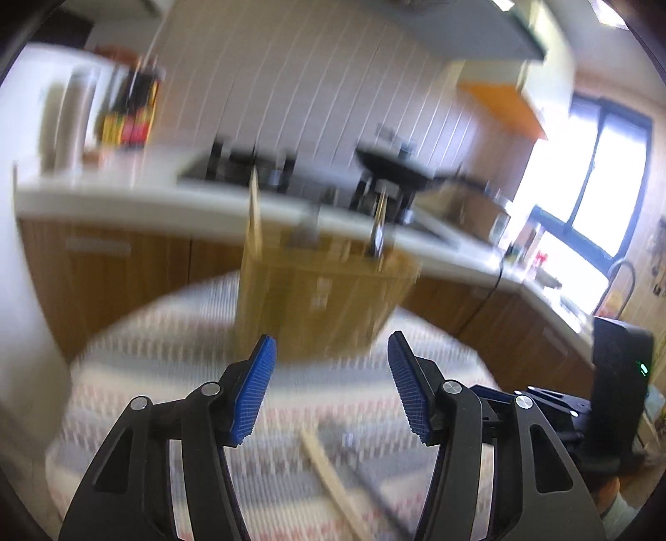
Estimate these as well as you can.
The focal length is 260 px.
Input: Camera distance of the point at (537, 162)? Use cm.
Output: approximately 103.5cm
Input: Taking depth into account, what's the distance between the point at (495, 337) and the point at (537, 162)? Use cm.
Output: approximately 107.7cm
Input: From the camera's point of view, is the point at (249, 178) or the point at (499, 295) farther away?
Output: the point at (499, 295)
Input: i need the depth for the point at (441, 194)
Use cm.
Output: approximately 119.0cm
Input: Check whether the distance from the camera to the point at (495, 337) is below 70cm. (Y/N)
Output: N
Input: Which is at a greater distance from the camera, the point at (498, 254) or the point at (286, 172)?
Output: the point at (498, 254)
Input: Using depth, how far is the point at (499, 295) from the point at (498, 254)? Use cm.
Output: approximately 35.7cm
